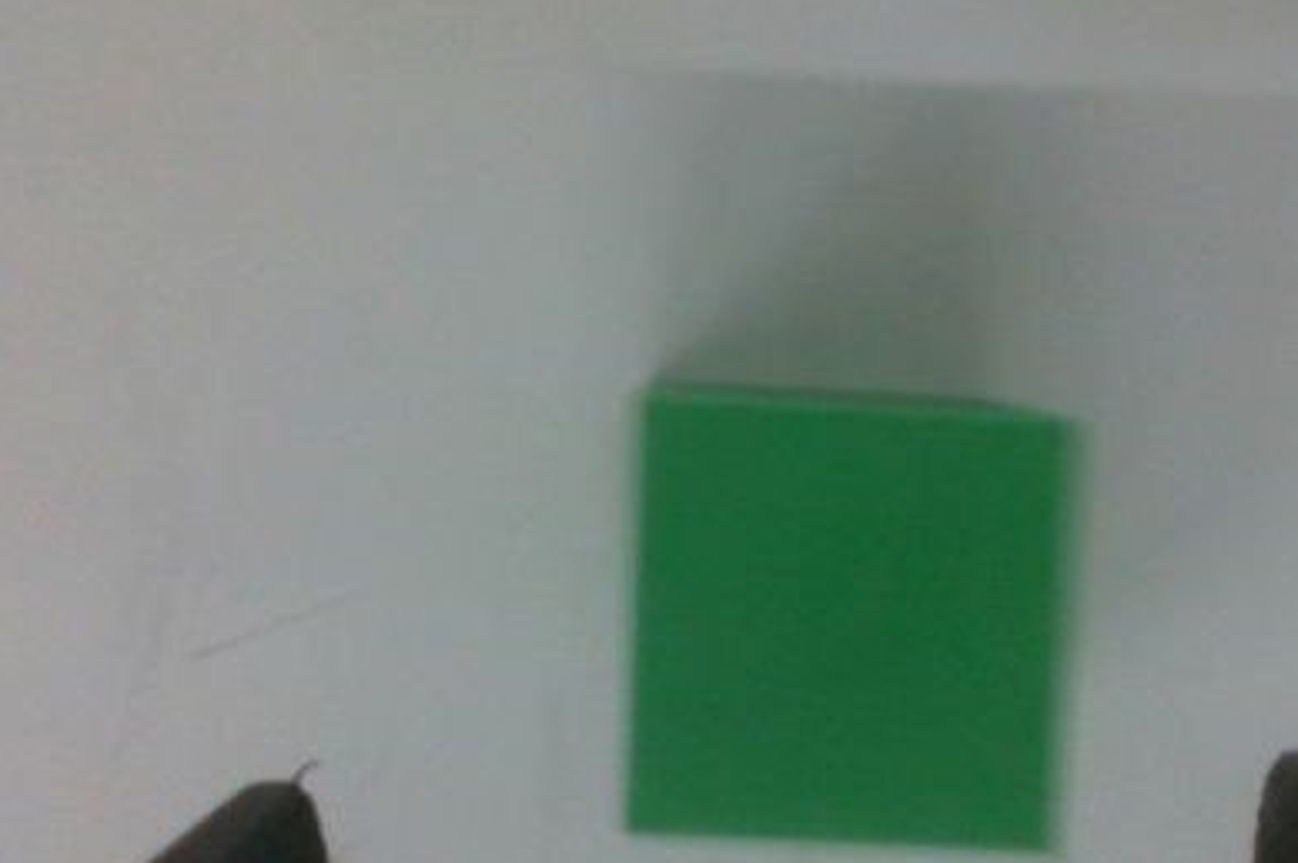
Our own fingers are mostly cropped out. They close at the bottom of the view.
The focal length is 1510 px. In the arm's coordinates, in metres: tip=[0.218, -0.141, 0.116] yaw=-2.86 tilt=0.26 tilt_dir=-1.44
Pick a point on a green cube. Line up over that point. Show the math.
Green cube: at (848, 613)
Where the gripper would land: (778, 709)
Offset right in the picture ≈ 0.008 m
Offset up in the picture ≈ 0.010 m
Picture right, in the arm's axes = (cos(yaw), sin(yaw)) = (cos(-2.86), sin(-2.86)) = (-0.961, -0.278)
Picture up, in the arm's axes = (-sin(yaw), cos(yaw)) = (0.278, -0.961)
Move = offset right × picture right + offset up × picture up = 0.008 × (-0.961, -0.278) + 0.010 × (0.278, -0.961) = (-0.005, -0.012) m
Goal = tip + move = (0.218, -0.141) + (-0.005, -0.012) = (0.213, -0.153) m
Length of the move = √((-0.005)² + (-0.012)²) = 0.013 m
Lined up before moving (within 0.02 m)? 0.013 < 0.02, so yes
